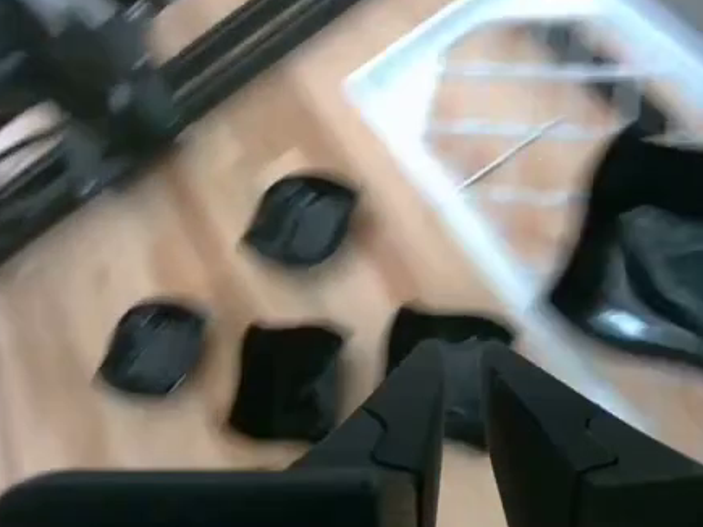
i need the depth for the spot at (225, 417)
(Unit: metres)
0.419 metres

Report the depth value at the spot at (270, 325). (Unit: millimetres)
434 millimetres

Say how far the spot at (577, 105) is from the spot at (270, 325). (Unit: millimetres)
286 millimetres

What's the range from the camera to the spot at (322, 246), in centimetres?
42.4 centimetres

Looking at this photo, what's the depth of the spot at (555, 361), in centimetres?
20.6 centimetres

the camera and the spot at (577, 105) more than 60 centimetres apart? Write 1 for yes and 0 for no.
0

